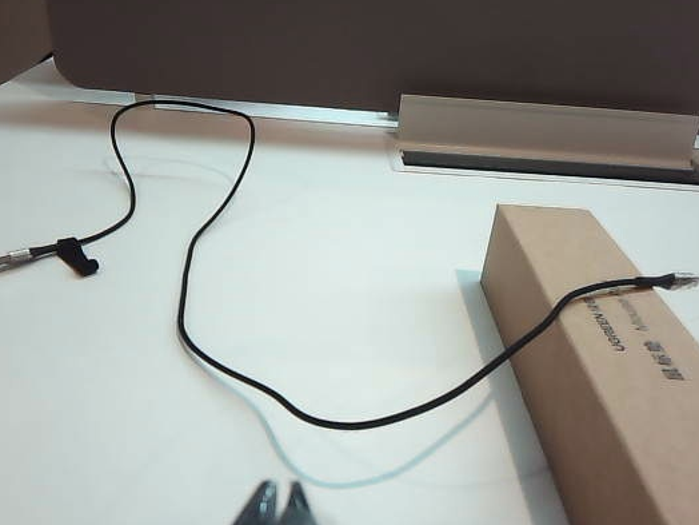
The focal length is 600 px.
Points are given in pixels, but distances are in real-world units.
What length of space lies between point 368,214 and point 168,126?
0.997 feet

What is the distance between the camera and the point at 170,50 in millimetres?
724

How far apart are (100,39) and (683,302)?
67.3 cm

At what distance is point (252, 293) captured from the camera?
42.0 cm

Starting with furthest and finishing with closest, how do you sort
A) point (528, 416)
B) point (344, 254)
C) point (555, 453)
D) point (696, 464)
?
point (344, 254) > point (528, 416) > point (555, 453) > point (696, 464)

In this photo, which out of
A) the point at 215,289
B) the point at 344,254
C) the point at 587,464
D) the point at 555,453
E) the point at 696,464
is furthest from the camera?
the point at 344,254

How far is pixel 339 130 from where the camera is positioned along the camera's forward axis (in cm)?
75.4

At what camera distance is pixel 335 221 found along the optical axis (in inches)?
20.93

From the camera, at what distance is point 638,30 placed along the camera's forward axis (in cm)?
71.0

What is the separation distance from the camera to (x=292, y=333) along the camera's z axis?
385 millimetres

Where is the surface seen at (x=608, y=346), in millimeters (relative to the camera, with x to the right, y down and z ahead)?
(123, 40, 289)

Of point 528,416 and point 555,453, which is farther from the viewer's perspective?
point 528,416

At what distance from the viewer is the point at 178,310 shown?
394 millimetres

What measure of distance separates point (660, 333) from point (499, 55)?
506 mm

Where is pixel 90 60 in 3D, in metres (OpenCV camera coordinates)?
(-0.315, -0.245, 0.735)

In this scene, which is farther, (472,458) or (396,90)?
(396,90)

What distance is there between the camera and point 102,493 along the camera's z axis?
0.272m

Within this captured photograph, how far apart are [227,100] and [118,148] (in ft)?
0.567

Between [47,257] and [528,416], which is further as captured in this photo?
[47,257]

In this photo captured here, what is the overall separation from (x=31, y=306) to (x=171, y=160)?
0.879 feet

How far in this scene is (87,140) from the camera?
64.8 centimetres

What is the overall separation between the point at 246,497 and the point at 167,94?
601mm

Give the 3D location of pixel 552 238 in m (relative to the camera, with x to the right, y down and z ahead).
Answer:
(0.129, -0.015, 0.387)
